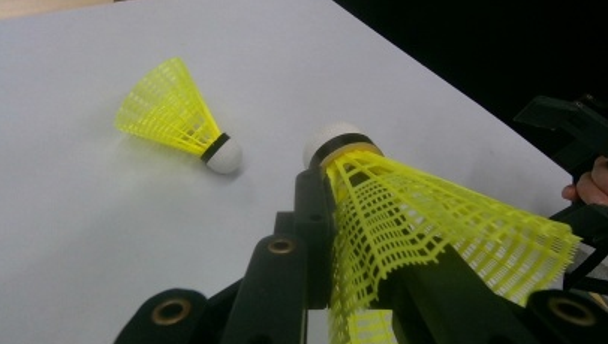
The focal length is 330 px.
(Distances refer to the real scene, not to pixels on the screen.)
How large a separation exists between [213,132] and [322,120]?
0.126 metres

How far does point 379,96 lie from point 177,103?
24.3 centimetres

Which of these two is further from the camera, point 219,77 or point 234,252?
point 219,77

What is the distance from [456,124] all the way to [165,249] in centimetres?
35.4

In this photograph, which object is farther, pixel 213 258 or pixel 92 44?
pixel 92 44

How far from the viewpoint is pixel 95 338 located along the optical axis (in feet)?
0.532

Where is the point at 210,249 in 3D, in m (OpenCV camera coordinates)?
(-0.060, 0.050, 0.209)

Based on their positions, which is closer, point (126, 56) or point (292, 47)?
point (126, 56)

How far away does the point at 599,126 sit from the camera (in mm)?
249

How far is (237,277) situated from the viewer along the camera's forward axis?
0.204 meters

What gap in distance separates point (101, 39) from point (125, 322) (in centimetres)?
24.0

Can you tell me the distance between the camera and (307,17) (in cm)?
43.3

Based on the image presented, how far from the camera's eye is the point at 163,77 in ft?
0.674

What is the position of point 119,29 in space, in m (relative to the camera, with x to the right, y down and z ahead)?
(-0.170, -0.131, 0.297)

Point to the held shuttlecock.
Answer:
[406, 220]

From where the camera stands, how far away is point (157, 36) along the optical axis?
31.0 centimetres

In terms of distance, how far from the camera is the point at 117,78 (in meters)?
0.264

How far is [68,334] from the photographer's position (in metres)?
0.160
